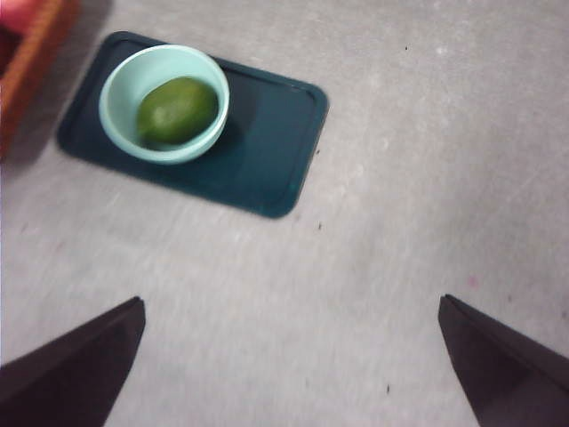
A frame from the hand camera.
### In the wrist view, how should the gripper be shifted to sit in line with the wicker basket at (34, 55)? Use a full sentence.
The move is 25.7 centimeters to the left and 7.3 centimeters up.

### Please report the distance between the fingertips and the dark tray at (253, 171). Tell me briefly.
It's 31.4 centimeters.

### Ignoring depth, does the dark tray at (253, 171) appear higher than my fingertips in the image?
Yes.

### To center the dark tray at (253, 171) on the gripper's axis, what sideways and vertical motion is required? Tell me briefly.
Move 4.0 centimeters to the left and 4.1 centimeters down.

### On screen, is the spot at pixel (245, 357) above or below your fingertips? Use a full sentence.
In the photo, the spot at pixel (245, 357) is below the fingertips.

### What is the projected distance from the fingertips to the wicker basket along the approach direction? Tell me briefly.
Still 32.6 centimeters.

